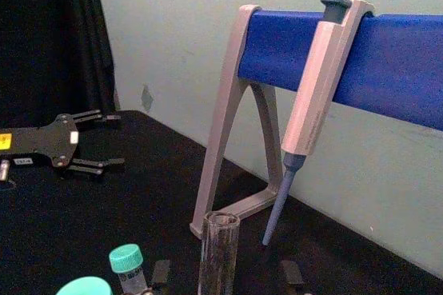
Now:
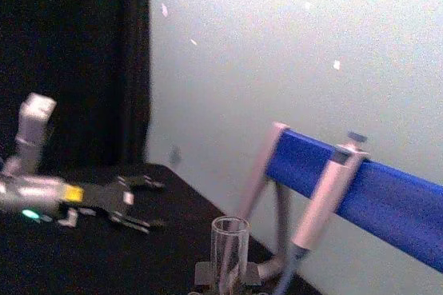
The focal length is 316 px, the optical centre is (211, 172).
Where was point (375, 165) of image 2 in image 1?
[383, 18]
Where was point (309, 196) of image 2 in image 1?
[296, 88]
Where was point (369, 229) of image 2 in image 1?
[382, 112]
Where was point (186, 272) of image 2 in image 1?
[167, 217]
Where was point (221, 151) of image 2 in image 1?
[191, 76]
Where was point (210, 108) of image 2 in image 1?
[171, 26]
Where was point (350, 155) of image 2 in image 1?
[346, 5]
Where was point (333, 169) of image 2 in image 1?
[325, 34]
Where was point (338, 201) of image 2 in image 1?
[335, 82]
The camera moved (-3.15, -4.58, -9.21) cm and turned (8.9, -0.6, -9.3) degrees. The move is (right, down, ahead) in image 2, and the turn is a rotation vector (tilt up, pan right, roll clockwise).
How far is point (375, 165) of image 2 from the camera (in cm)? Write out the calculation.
Same point in image 1: (383, 18)
Lens distortion: small
Without the rotation = (383, 18) rotated by (-8.9, 0.6, 9.3) degrees = (396, 102)
Shift in y = 102 - 165 = -63 px
Pixels from centre = 102 - 172 = -70 px
Depth = (focal length * move down - pixels from centre * move ahead) / shift = (316 * (-4.58) - (-70) * (-9.21)) / (-63) = (-1447.28 - 644.7) / (-63) = -2091.98 / (-63) = 33.2 cm
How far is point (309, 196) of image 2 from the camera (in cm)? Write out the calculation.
Same point in image 1: (296, 88)
Lens distortion: small
Without the rotation = (296, 88) rotated by (-8.9, 0.6, 9.3) degrees = (306, 153)
Shift in y = 153 - 196 = -43 px
Pixels from centre = 153 - 172 = -19 px
Depth = (focal length * move down - pixels from centre * move ahead) / shift = (316 * (-4.58) - (-19) * (-9.21)) / (-43) = (-1447.28 - 174.99) / (-43) = -1622.27 / (-43) = 37.7 cm
